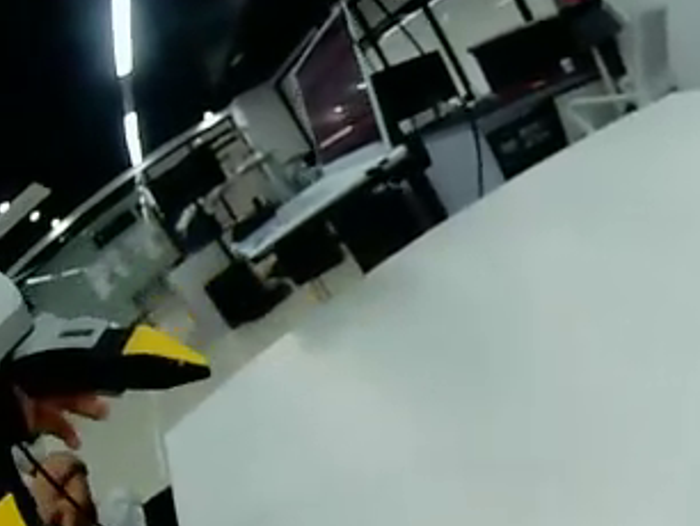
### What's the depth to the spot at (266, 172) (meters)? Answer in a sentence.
The range from the camera to the spot at (266, 172) is 4.29 meters.

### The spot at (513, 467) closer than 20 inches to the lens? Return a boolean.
true

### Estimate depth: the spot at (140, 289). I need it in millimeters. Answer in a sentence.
The estimated depth of the spot at (140, 289) from the camera is 4897 millimeters.

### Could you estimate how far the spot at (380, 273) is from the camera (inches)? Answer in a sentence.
The spot at (380, 273) has a depth from the camera of 23 inches.

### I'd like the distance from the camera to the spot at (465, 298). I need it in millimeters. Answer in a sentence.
From the lens, the spot at (465, 298) is about 408 millimeters away.

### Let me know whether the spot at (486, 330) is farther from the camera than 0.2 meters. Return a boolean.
true

